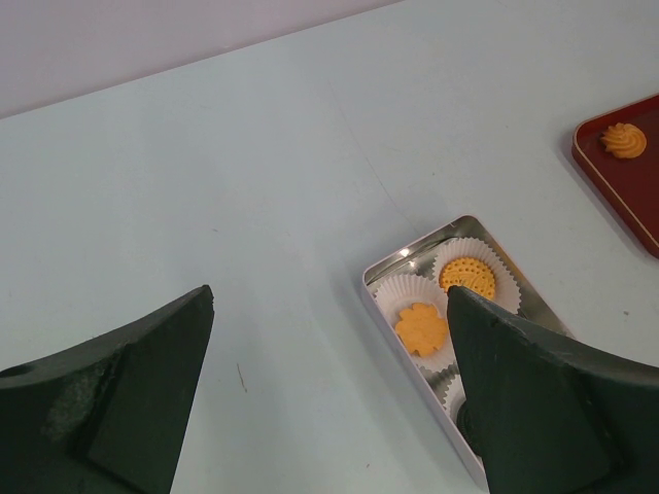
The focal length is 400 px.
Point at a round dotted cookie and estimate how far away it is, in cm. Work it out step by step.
Position in the image: (466, 275)
Endpoints: (440, 271), (496, 281)
Apparent size = √((496 - 440)² + (281 - 271)²) = 57 px
Actual size ≈ 5.0 cm
Depth = focal length × actual size / apparent size = 400 × 5.0 / 57 = 35.1 cm
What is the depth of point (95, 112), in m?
0.46
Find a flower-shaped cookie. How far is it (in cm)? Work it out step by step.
Position in the image: (422, 327)
Endpoints: (406, 308), (438, 350)
Apparent size = √((438 - 406)² + (350 - 308)²) = 53 px
Actual size ≈ 4.2 cm
Depth = focal length × actual size / apparent size = 400 × 4.2 / 53 = 31.7 cm
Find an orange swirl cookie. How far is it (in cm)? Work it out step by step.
Position in the image: (623, 139)
Endpoints: (615, 155), (633, 125)
Apparent size = √((633 - 615)² + (155 - 125)²) = 35 px
Actual size ≈ 3.6 cm
Depth = focal length × actual size / apparent size = 400 × 3.6 / 35 = 41.1 cm
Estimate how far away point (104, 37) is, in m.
0.43
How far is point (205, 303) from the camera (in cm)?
14.3
